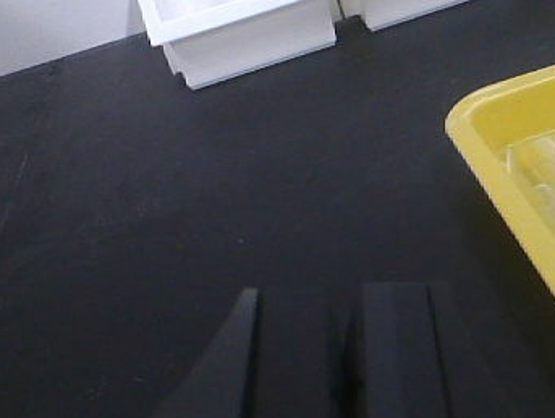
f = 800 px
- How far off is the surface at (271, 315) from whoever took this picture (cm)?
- approx. 10.9 centimetres
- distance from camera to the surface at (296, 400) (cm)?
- approx. 9.3 centimetres
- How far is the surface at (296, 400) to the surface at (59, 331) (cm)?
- approx. 36.9 centimetres
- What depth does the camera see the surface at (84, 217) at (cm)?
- approx. 53.8 centimetres
